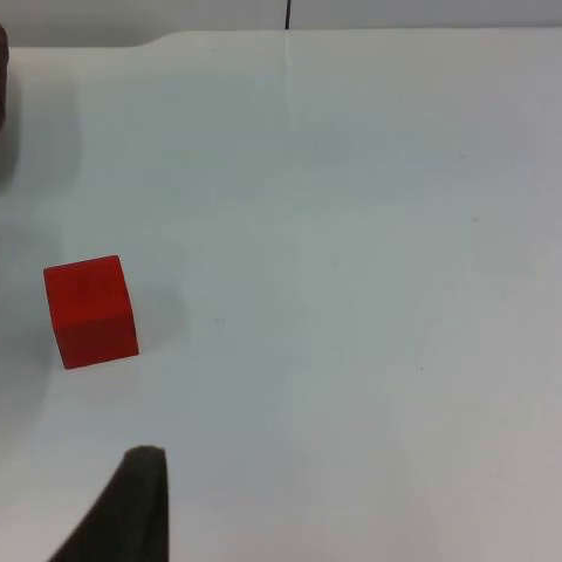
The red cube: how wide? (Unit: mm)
approximately 48 millimetres
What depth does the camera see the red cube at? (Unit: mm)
approximately 433 millimetres
